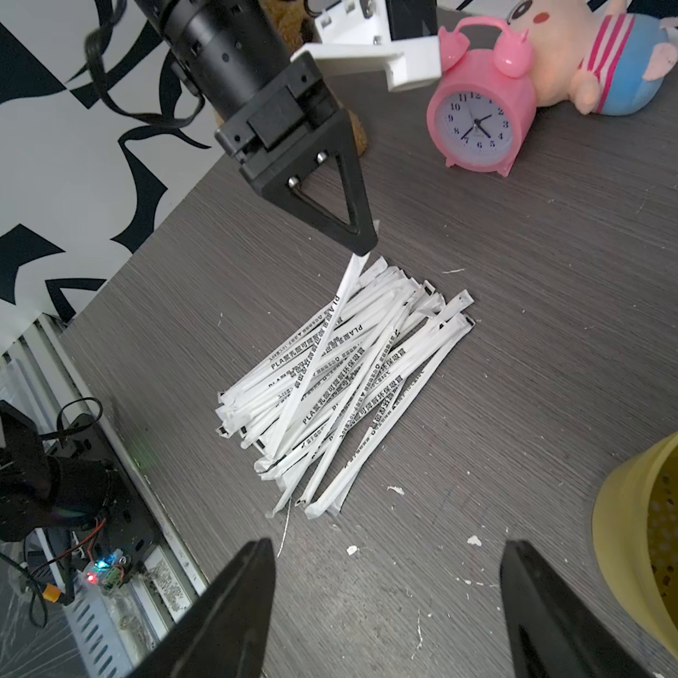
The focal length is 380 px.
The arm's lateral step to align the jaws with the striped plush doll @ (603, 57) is 7.7 inches to the right.
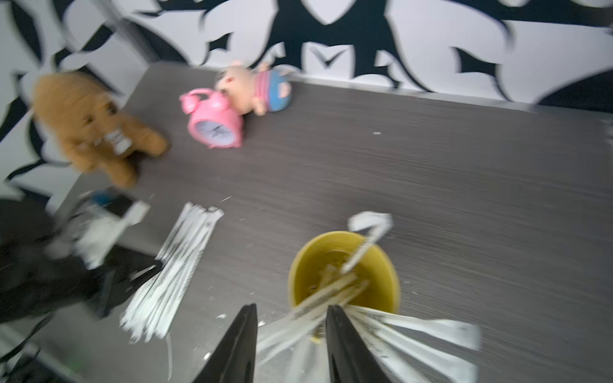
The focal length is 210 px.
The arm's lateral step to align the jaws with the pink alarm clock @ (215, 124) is 6.6 inches to the left.
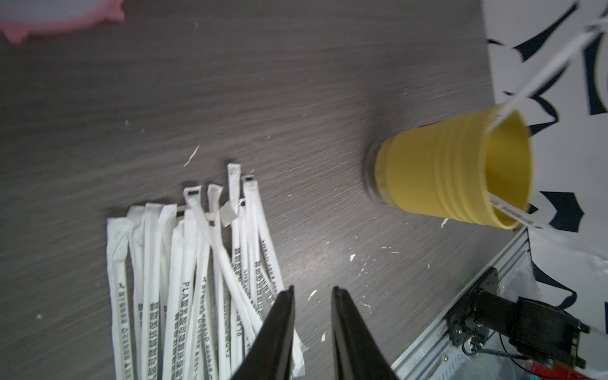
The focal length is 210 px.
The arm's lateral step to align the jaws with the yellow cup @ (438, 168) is 5.3 inches to the right.
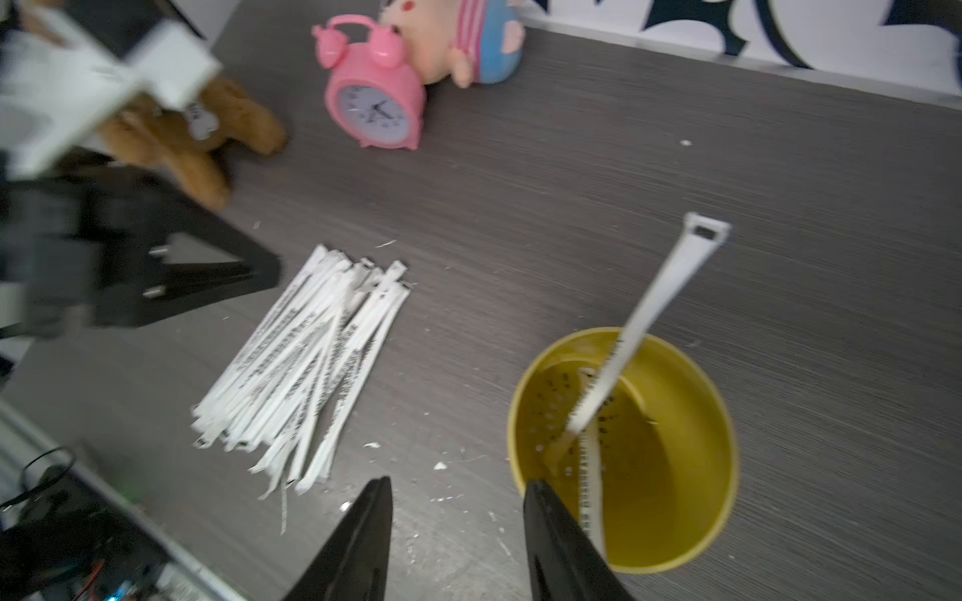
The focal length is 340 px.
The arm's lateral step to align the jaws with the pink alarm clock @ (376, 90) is 3.8 inches to the left.
